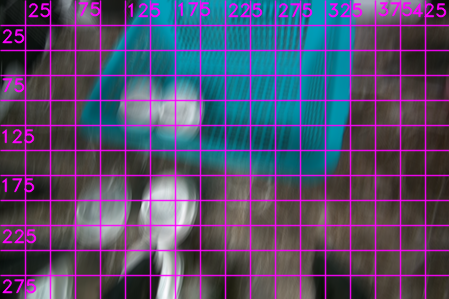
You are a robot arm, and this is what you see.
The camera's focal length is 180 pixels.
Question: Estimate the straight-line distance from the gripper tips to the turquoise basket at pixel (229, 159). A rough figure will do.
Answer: 11 cm

